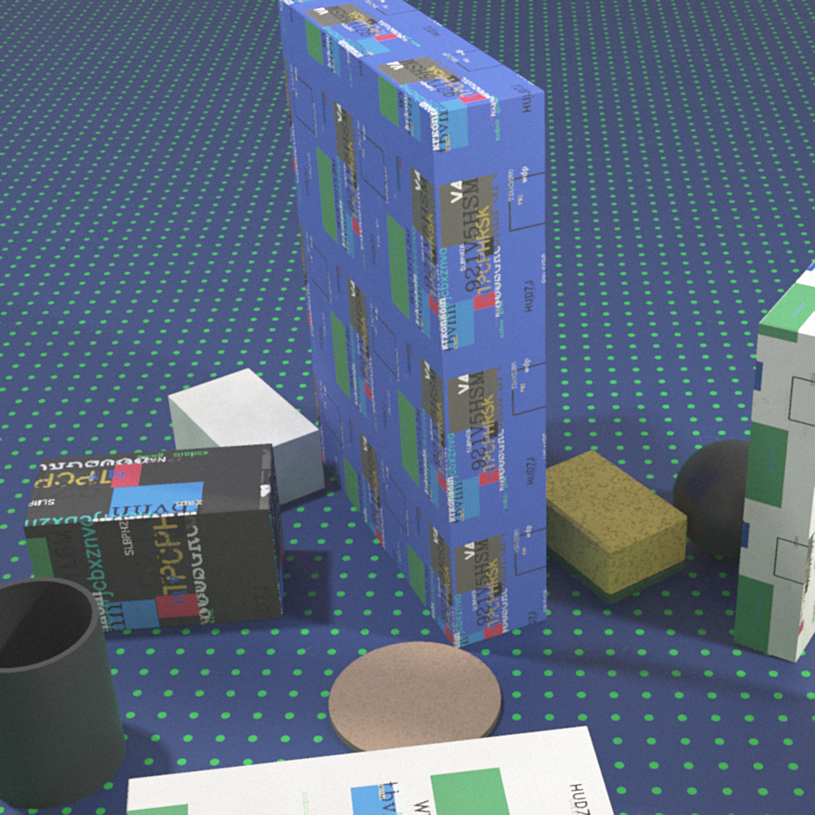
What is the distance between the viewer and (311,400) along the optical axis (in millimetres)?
1040

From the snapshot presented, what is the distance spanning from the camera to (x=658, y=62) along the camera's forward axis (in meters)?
1.593

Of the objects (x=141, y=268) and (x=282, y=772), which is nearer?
(x=282, y=772)

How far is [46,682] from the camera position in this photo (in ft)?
2.265

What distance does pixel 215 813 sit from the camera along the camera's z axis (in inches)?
24.31

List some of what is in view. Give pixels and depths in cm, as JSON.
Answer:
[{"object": "box", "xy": [426, 298], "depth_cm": 71.8}]

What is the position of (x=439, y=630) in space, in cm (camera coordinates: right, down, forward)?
(1.8, 12.1, 82.6)

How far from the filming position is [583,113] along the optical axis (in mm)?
1477

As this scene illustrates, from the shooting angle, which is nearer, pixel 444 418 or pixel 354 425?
pixel 444 418

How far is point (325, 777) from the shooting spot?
632mm

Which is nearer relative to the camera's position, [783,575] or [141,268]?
[783,575]

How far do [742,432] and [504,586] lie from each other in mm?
253

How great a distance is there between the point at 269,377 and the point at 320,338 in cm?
17.1

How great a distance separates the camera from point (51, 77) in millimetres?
1650

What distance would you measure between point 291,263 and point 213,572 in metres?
0.453

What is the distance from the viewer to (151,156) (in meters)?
1.439

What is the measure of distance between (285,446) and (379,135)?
0.255 m

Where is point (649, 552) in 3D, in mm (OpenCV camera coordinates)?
(133, 80, 835)
